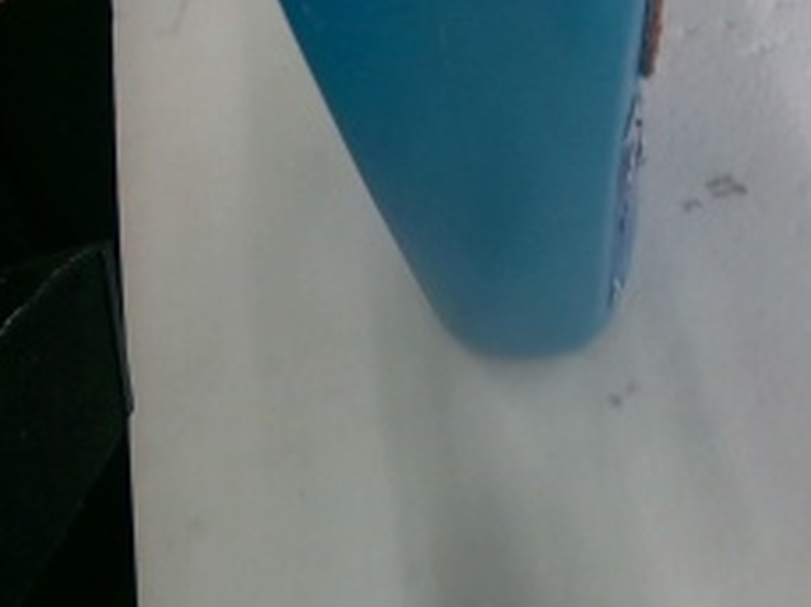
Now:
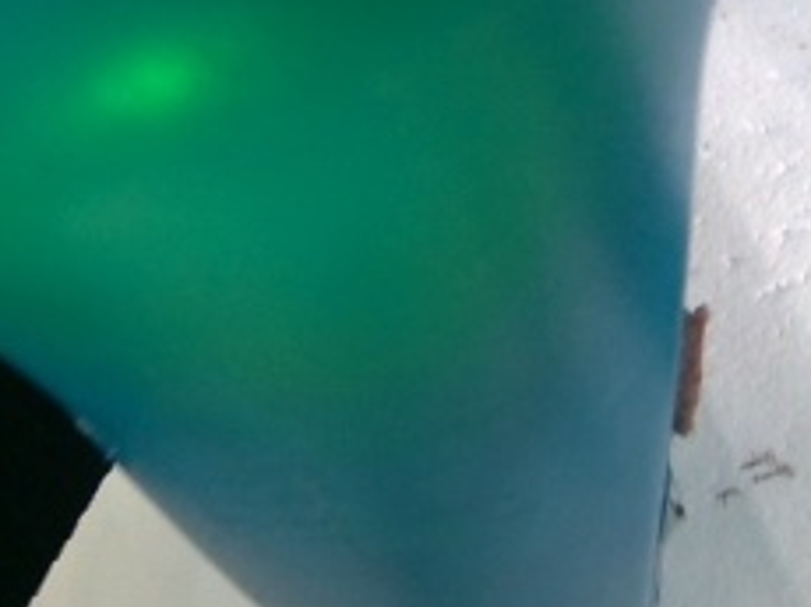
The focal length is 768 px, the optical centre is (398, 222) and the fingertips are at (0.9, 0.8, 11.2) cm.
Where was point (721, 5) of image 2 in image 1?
out of view
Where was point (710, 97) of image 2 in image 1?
out of view
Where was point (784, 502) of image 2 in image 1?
[734, 214]
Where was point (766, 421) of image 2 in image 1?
[732, 153]
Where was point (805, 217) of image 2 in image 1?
out of view
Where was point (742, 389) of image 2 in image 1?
[716, 130]
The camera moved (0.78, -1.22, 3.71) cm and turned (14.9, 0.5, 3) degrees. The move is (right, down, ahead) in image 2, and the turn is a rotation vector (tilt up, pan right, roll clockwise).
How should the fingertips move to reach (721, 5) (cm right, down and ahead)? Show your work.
Match in image 1: out of view, so can't triangulate
Estimated depth ≈ 23.5 cm
Right of the camera = (x − centre x) × depth / focal length = (721 − 398) × 23.5 / 768 = 9.9 cm
Down from the camera = (y − centre y) × depth / focal length = (5 − 222) × 23.5 / 768 = -6.6 cm
From the fingertips = (right, down, depth) − fingertips = (9.9, -6.6, 23.5) − (0.9, 0.8, 11.2) = (9.0, -7.4, 12.3) cm
Between the fingers? no
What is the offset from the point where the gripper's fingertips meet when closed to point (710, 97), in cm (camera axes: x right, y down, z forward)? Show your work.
Match in image 1: out of view, so can't triangulate
Estimated depth ≈ 21.4 cm
Right of the camera = (x − centre x) × depth / focal length = (710 − 398) × 21.4 / 768 = 8.7 cm
Down from the camera = (y − centre y) × depth / focal length = (97 − 222) × 21.4 / 768 = -3.5 cm
From the fingertips = (right, down, depth) − fingertips = (8.7, -3.5, 21.4) − (0.9, 0.8, 11.2) = (7.8, -4.3, 10.2) cm
Between the fingers? no
